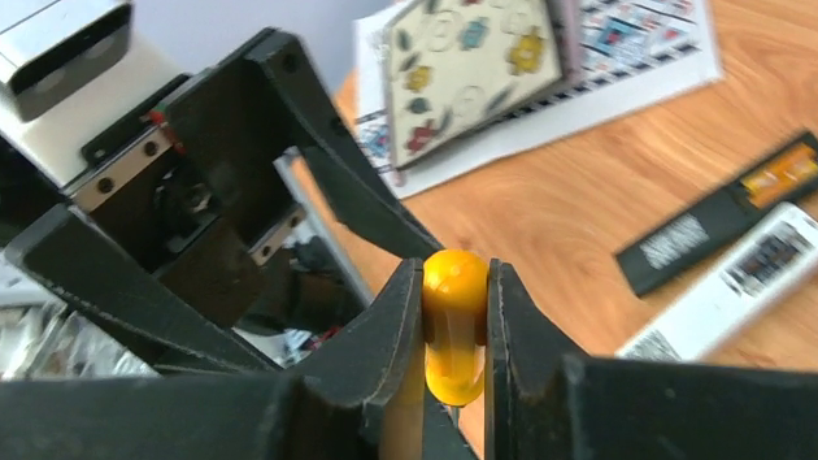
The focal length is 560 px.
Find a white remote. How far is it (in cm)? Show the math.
Location: (777, 256)
Edges: (706, 275), (748, 322)
Span in pixels = √((748 − 706)² + (322 − 275)²) = 63 px
Physical span ≈ 3.7 cm
Depth = focal length × physical span ÷ span in pixels = 560 × 3.7 ÷ 63 = 32.9 cm
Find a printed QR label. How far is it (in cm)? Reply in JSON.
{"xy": [651, 346], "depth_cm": 36.6}
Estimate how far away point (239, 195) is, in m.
0.23
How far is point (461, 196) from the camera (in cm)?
54.8
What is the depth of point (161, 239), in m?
0.22
